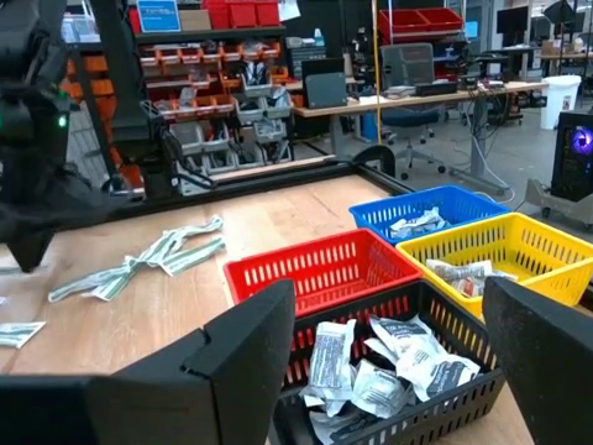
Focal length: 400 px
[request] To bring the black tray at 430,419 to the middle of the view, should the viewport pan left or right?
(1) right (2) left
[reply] 1
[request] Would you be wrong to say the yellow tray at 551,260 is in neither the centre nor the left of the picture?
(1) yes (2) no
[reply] 2
